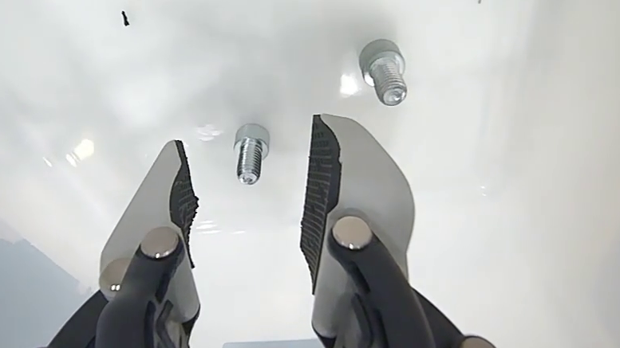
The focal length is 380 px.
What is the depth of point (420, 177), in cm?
14.9
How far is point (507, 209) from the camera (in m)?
0.16
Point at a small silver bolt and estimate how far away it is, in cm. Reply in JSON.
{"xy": [250, 154], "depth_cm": 13.2}
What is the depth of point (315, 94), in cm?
12.5
